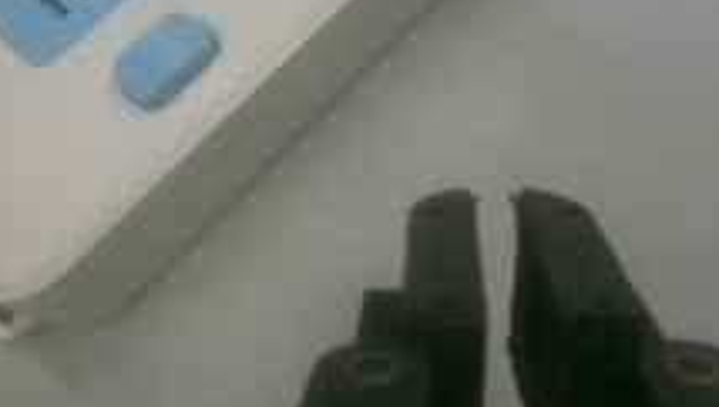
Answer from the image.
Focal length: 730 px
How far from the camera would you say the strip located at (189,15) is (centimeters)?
13.5 centimetres.
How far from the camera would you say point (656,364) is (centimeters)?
6.7 centimetres.
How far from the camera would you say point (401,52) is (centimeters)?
16.2 centimetres.
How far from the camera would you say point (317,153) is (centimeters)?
15.7 centimetres.
